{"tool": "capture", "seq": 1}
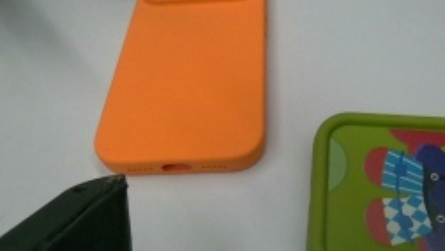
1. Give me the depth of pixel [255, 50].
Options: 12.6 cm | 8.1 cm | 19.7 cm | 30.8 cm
19.7 cm
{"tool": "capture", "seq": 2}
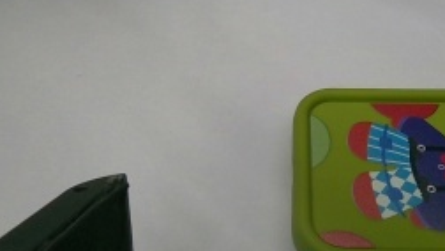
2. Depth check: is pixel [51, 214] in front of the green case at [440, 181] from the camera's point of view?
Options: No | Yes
Yes
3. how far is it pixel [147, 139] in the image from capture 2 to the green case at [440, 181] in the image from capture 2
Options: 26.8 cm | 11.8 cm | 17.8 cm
11.8 cm
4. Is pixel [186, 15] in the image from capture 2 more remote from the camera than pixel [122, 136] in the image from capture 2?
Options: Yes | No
Yes
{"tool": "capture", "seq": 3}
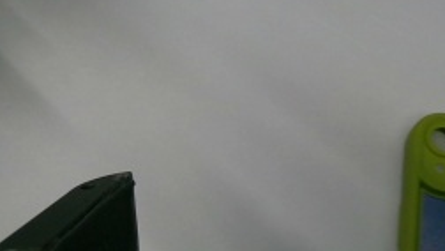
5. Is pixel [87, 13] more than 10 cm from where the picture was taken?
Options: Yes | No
Yes
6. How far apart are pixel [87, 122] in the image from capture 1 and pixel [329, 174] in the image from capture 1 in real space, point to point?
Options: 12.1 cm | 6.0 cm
12.1 cm
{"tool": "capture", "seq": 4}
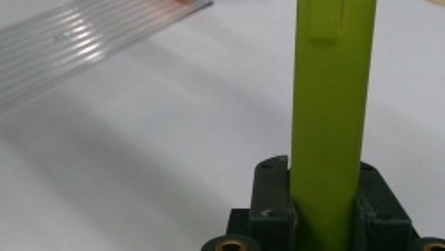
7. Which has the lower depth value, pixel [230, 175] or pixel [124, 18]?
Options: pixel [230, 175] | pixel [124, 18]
pixel [230, 175]
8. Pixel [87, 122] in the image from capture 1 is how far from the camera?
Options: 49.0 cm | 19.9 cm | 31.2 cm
19.9 cm
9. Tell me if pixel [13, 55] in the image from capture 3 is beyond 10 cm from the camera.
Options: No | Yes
Yes
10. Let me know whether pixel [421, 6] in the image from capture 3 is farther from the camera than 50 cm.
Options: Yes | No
No
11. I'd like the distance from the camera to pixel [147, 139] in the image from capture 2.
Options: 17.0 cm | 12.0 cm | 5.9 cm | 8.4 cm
17.0 cm
